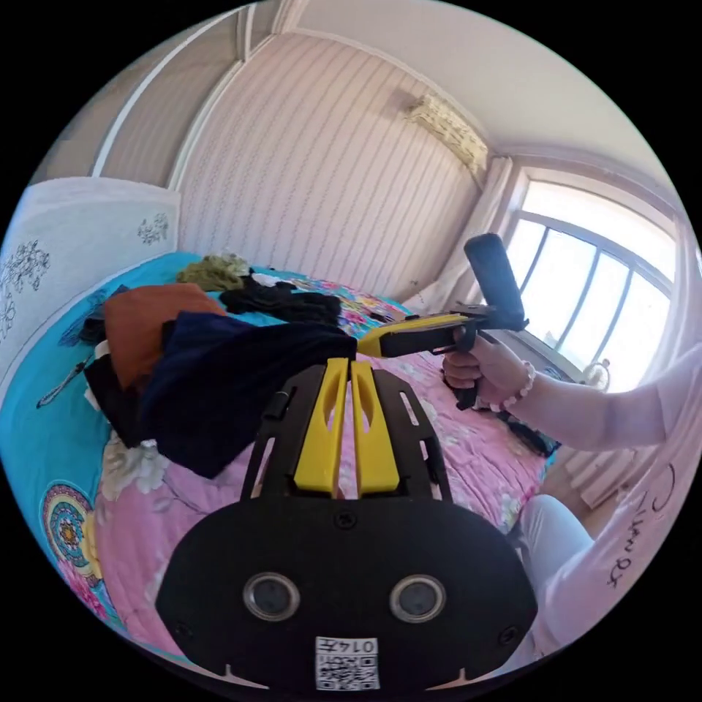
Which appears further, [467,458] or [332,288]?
[332,288]

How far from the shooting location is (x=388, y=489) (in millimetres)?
60

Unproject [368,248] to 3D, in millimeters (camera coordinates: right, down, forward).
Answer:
(157, -1122, 1910)

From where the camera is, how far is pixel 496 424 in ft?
2.663

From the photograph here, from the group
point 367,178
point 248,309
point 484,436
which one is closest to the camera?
point 484,436

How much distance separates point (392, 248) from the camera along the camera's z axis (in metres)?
1.997

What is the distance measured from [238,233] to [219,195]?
0.376m

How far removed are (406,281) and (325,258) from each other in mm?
1026

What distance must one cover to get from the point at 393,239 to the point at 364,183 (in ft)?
2.172

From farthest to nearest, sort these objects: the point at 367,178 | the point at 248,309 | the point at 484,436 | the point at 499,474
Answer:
the point at 367,178, the point at 248,309, the point at 484,436, the point at 499,474

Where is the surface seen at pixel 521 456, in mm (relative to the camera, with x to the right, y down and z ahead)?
(736, 426, 655)

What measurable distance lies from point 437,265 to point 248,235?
84.57 inches

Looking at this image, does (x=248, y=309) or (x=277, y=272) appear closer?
(x=248, y=309)

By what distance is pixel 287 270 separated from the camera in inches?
68.94

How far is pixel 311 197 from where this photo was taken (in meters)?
1.422

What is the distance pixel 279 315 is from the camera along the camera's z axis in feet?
2.930

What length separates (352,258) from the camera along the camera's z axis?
1.919 metres

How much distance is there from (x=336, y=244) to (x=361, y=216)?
375 millimetres

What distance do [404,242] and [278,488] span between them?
241.0cm

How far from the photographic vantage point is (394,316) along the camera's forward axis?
1721 millimetres

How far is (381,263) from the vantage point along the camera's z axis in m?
2.067

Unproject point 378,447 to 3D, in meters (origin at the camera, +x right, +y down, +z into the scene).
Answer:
(0.009, 0.033, 0.072)
